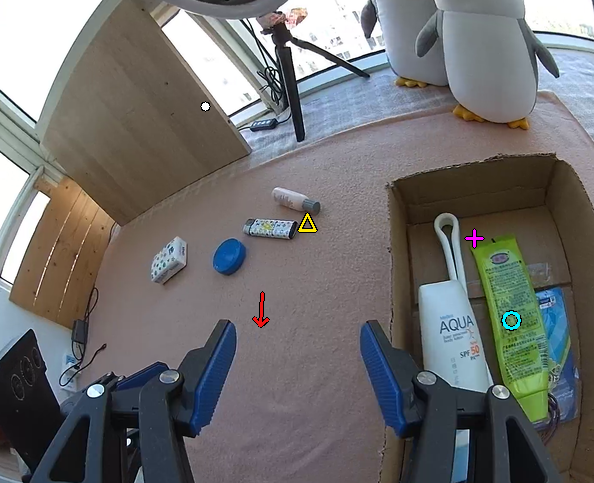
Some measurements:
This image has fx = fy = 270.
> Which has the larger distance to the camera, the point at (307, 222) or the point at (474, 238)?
The point at (307, 222)
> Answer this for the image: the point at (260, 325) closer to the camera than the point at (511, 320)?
No
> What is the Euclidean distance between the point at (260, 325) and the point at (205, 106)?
37.6 cm
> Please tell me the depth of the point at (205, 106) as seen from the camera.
40.8 cm
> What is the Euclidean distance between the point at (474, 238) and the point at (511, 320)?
8.4 cm
